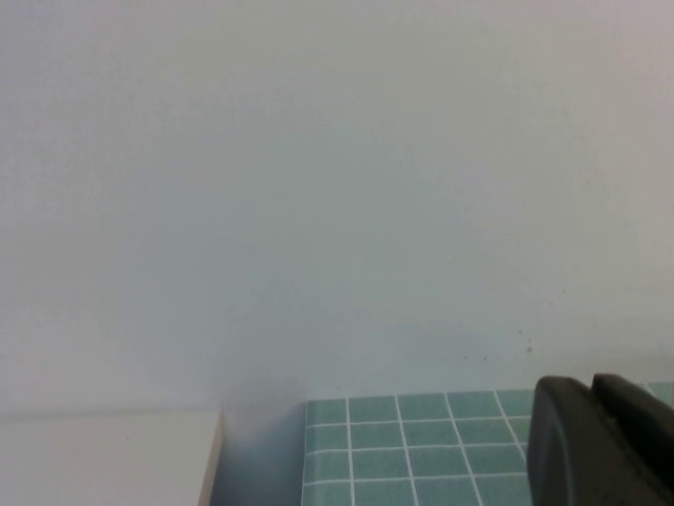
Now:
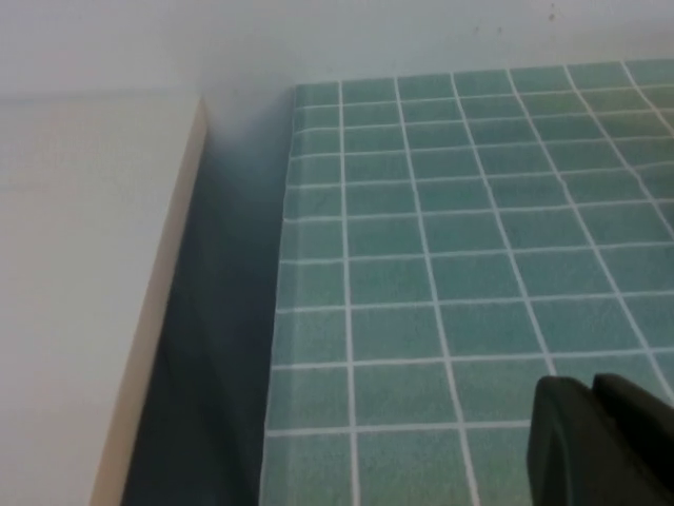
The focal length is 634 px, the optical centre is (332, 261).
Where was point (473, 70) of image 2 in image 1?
[464, 390]
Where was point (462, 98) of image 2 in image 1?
[457, 420]
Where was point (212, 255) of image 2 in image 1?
out of view
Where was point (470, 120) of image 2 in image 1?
[465, 445]
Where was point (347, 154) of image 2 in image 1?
[356, 478]
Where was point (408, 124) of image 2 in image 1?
[410, 446]
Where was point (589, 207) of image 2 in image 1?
out of view
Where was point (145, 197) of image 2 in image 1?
out of view
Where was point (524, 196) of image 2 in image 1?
out of view
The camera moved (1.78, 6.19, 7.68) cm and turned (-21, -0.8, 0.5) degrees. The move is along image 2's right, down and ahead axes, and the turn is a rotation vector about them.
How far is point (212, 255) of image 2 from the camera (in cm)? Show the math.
In image 1: out of view, so can't triangulate
Depth by eye: about 71.3 cm
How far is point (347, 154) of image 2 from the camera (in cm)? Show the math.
In image 1: (356, 478)
Lens distortion: small
With the camera's turn undone = (356, 478) rotated by (21, 0.8, -0.5) degrees = (364, 238)
Disparity in y = 238 - 154 = 84 px
Pixels from centre = 238 - 261 = -23 px
Depth = (focal length * move down - pixels from centre * move ahead) / disparity = (634 * 6.19 - (-23) * 7.68) / 84 = (3924.46 - (-176.64)) / 84 = 4101.1 / 84 = 48.8 cm
